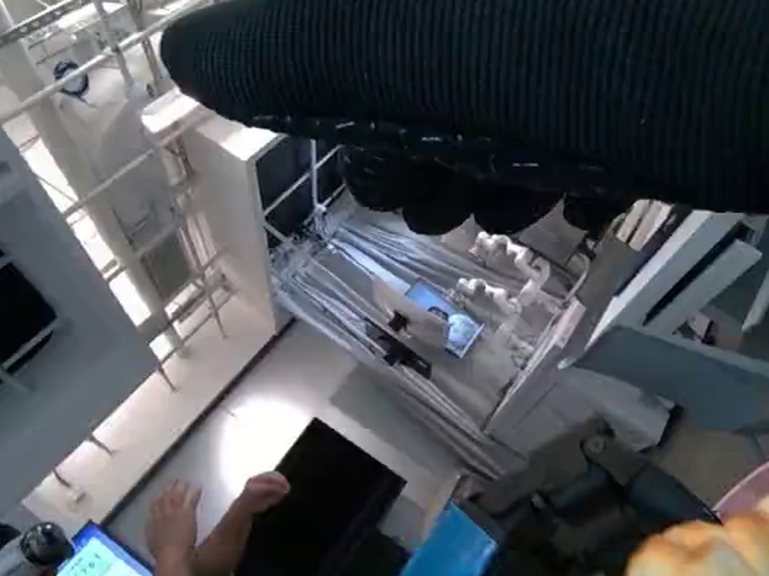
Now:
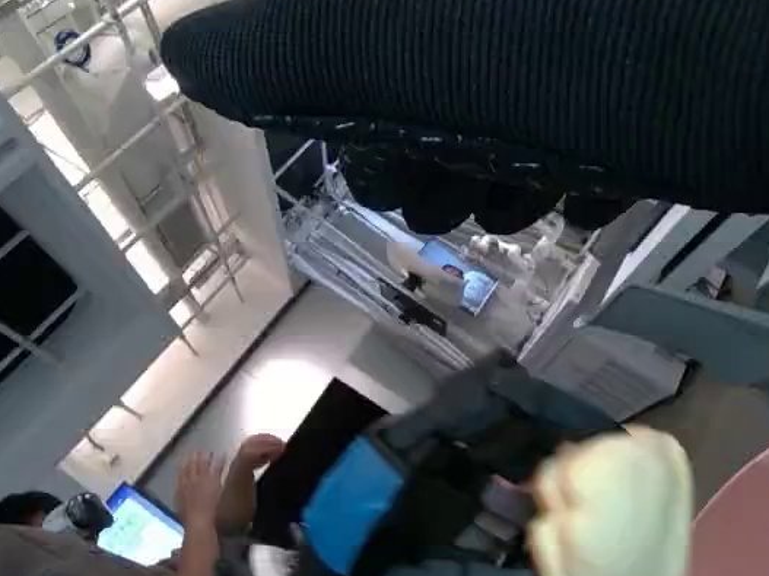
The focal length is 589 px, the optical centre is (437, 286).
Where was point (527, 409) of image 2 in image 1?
moved
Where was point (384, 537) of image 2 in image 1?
moved
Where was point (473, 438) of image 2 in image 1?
moved
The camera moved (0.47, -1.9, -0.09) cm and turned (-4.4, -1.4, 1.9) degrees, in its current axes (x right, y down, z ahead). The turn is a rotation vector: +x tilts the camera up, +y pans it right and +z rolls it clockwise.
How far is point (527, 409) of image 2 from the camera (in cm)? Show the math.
Same point in image 1: it moved, so can't triangulate
Depth ≈ 21.8 cm
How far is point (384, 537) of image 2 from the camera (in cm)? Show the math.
Same point in image 1: it moved, so can't triangulate
Depth ≈ 22.5 cm
